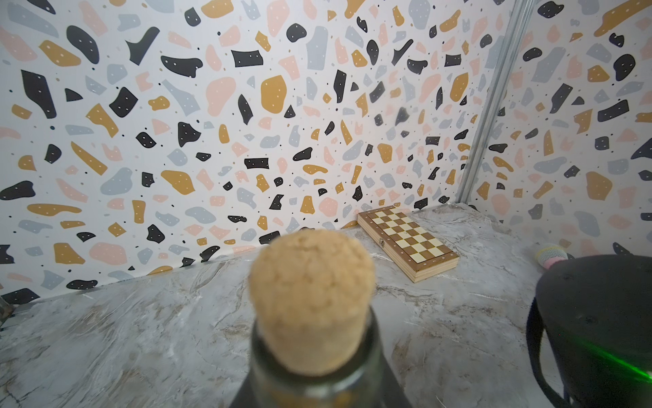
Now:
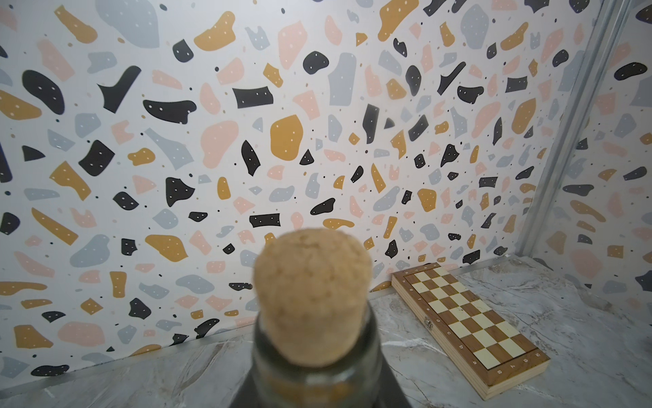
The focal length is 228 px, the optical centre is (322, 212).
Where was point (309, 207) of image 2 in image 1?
[291, 154]
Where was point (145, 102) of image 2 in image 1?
[162, 57]
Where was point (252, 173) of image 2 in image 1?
[246, 123]
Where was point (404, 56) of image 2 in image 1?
[365, 32]
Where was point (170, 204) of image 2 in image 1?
[181, 145]
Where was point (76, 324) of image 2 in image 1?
[104, 245]
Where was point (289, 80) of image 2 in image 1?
[275, 46]
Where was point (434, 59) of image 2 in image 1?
[389, 36]
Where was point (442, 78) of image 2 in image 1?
[395, 51]
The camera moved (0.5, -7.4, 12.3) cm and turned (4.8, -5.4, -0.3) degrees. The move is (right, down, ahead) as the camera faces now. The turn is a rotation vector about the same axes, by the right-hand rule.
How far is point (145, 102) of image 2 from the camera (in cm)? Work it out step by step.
Same point in image 1: (162, 57)
Lens distortion: small, but non-square pixels can throw off triangulation
Depth: about 30.0 cm
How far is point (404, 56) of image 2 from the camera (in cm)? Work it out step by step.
Same point in image 1: (365, 32)
Lens distortion: small, but non-square pixels can throw off triangulation
Depth: about 37.2 cm
